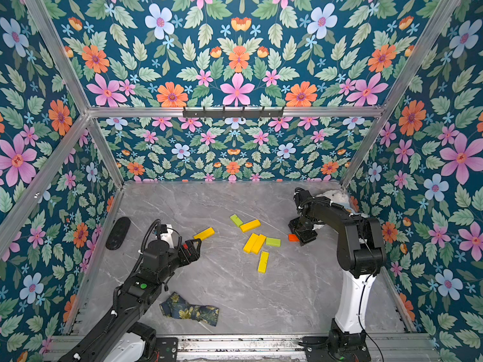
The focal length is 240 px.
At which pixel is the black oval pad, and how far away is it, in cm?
(120, 226), 101.9 cm
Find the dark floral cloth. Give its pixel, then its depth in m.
(175, 306), 0.807 m
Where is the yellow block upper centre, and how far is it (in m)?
(254, 224), 1.056 m
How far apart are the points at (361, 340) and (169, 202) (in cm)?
89.9
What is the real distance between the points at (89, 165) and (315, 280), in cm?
104.3
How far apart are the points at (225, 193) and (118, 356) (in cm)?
79.6
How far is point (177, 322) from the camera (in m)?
0.81
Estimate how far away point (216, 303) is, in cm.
85.5
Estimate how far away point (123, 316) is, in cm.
51.4
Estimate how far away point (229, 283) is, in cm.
89.6
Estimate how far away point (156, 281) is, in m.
0.61
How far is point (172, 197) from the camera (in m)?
1.17
